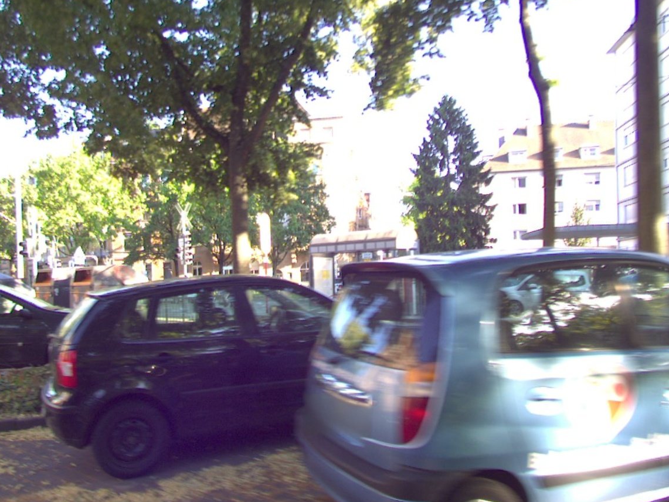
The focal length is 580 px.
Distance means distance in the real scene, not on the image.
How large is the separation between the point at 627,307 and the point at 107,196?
148ft

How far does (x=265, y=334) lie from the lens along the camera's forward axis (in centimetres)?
470

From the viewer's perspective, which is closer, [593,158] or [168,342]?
[168,342]

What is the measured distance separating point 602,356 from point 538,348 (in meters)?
0.34

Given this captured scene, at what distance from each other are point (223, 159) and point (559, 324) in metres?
8.84

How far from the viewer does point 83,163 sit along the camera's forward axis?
41912 millimetres

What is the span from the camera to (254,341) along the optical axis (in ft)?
15.2

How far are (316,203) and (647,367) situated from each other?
5204 centimetres

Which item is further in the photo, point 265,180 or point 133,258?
point 133,258

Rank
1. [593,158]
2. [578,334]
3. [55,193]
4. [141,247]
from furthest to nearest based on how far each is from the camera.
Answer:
[593,158] → [141,247] → [55,193] → [578,334]

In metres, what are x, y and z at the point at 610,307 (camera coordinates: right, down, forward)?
(1.41, 0.29, 3.13)

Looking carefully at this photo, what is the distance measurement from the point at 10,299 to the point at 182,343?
17.1 feet

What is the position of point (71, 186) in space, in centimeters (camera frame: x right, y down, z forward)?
(-1796, -432, 3875)

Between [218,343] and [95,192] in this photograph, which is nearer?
[218,343]

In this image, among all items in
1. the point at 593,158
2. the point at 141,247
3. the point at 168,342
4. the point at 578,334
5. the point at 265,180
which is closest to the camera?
the point at 578,334

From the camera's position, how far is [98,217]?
39001 millimetres

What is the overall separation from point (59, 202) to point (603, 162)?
2107 inches

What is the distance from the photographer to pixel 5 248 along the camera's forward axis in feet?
152

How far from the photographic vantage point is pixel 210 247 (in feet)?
187

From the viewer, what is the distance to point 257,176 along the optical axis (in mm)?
11010

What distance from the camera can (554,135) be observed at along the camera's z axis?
7736mm

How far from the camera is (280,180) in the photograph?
35.7 ft

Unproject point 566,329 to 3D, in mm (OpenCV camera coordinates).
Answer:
(1198, 399, 3134)
